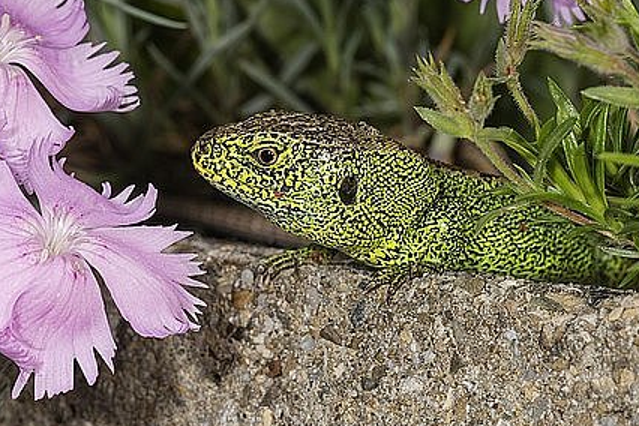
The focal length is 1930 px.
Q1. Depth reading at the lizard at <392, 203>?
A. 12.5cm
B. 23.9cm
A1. B. 23.9cm

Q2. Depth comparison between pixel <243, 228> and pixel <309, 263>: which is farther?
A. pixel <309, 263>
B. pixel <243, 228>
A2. B. pixel <243, 228>

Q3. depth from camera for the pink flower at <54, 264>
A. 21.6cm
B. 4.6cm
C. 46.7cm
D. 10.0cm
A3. A. 21.6cm

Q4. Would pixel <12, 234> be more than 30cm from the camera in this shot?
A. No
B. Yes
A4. A. No

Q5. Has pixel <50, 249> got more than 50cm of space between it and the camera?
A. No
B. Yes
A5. A. No

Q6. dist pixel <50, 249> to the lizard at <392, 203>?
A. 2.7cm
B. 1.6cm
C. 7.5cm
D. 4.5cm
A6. D. 4.5cm

